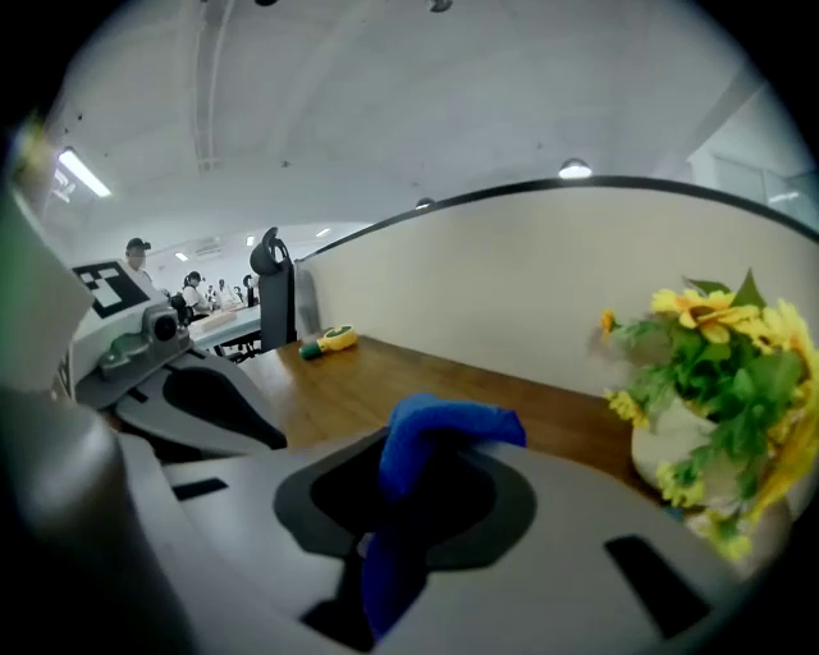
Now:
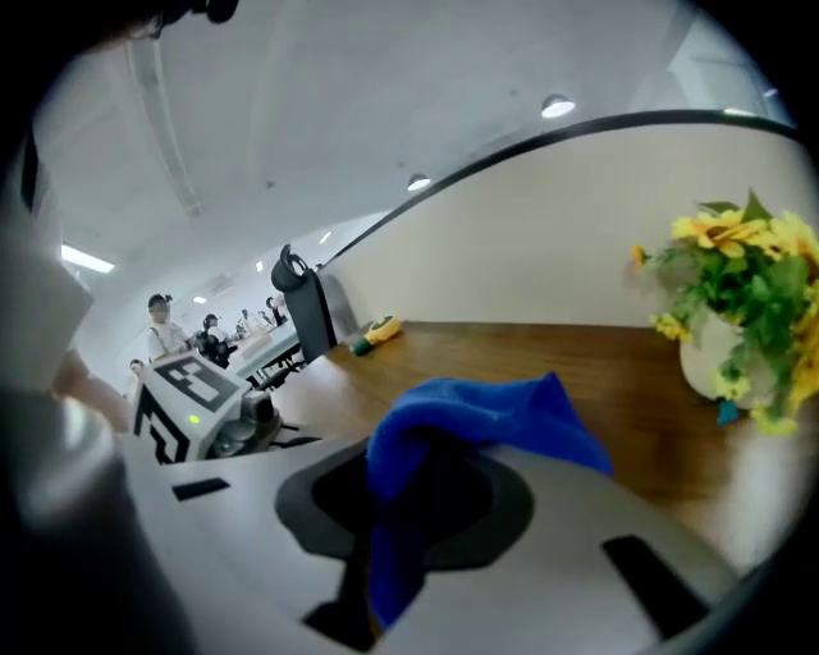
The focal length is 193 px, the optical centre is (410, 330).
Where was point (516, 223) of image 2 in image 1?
[489, 264]
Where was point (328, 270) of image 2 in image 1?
[306, 265]
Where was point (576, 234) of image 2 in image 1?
[547, 288]
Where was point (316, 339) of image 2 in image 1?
[276, 331]
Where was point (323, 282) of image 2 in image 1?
[297, 275]
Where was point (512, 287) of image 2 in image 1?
[472, 327]
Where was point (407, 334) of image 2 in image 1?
[361, 350]
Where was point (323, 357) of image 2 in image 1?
[274, 351]
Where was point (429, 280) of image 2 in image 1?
[394, 301]
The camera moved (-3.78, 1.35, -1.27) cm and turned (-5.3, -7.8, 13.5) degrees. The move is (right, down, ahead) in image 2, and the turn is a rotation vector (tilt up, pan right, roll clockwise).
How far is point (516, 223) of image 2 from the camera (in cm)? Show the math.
Same point in image 1: (489, 264)
Lens distortion: too large to triangulate
Depth ≈ 23.9 cm
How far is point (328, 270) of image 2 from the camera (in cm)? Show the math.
Same point in image 1: (306, 265)
Lens distortion: too large to triangulate
Depth ≈ 75.3 cm
